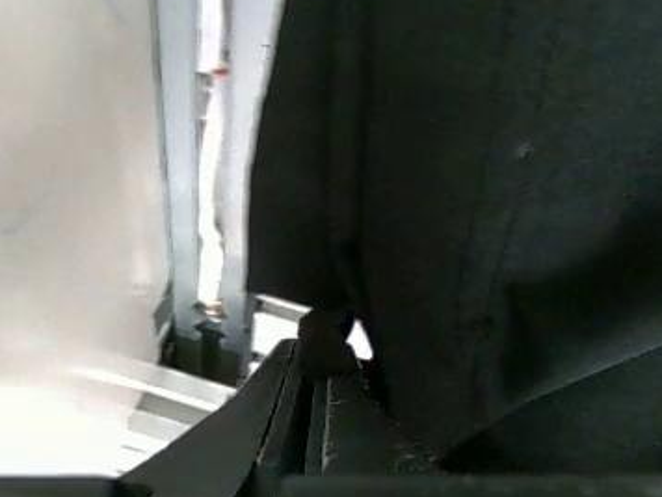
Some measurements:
Let me know the depth of point [566, 326].
Approx. 14.8cm.
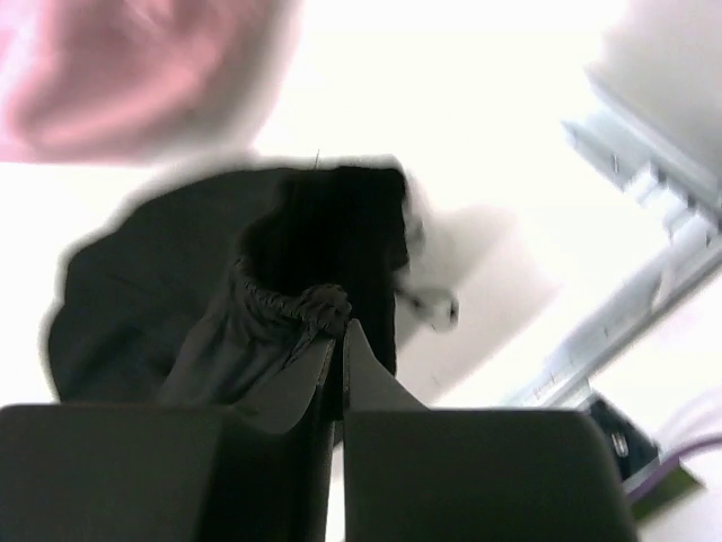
Let me know the depth of point [112, 281].
Approx. 33.7cm.
